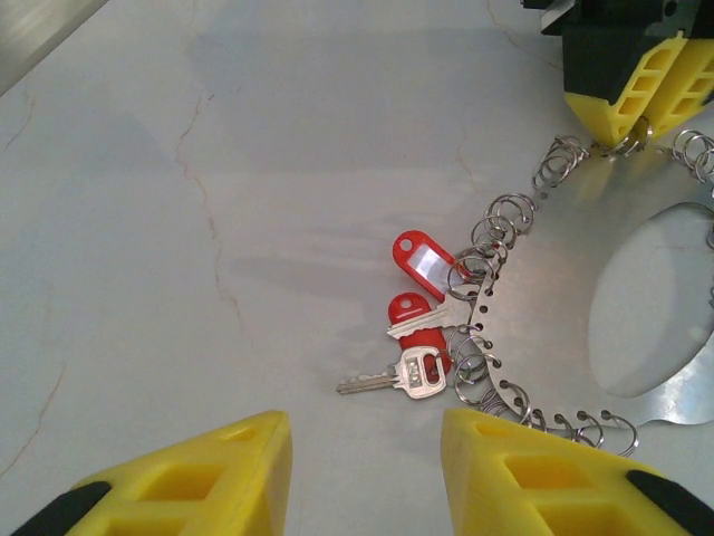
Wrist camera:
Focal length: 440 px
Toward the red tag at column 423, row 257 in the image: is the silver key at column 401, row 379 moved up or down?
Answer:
up
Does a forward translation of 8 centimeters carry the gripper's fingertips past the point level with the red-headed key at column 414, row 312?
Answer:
no
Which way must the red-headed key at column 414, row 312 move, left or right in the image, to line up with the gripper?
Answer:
left
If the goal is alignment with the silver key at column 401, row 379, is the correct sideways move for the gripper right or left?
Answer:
right
